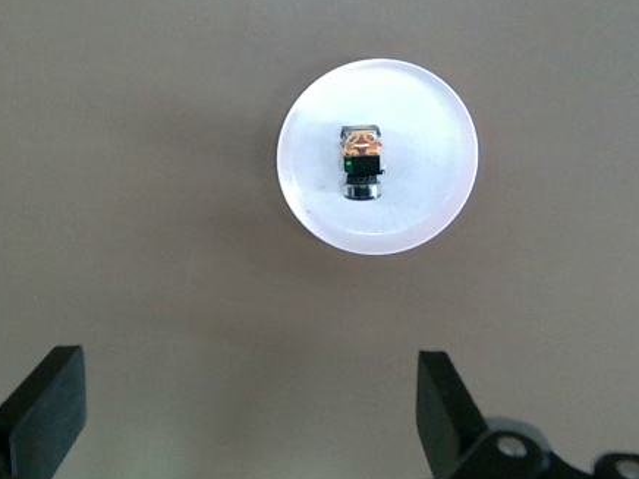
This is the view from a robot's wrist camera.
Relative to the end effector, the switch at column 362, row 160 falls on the right.
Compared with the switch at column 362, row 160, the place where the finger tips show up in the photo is lower.
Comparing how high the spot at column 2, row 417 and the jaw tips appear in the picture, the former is lower.
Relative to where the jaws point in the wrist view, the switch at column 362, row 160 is 1.7 cm up.
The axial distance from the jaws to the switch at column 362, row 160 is 35.0 cm.
